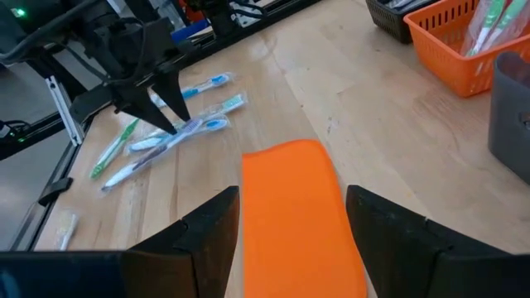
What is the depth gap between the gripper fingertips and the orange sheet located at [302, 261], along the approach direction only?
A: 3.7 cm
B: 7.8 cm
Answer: B: 7.8 cm
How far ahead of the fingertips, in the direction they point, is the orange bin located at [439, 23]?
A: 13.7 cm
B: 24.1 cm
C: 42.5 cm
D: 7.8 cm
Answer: B: 24.1 cm
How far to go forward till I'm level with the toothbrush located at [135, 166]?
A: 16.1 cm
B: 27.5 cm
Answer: B: 27.5 cm
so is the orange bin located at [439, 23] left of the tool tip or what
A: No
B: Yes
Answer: A: No
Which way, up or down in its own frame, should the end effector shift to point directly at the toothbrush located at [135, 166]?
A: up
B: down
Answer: B: down
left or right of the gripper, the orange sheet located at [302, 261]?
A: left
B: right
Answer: B: right
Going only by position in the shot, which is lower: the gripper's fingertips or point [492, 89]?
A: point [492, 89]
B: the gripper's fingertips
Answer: B: the gripper's fingertips
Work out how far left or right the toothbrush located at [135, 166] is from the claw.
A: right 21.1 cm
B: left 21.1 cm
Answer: B: left 21.1 cm
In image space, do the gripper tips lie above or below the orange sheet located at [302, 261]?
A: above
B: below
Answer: A: above
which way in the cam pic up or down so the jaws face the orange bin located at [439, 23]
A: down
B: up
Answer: B: up
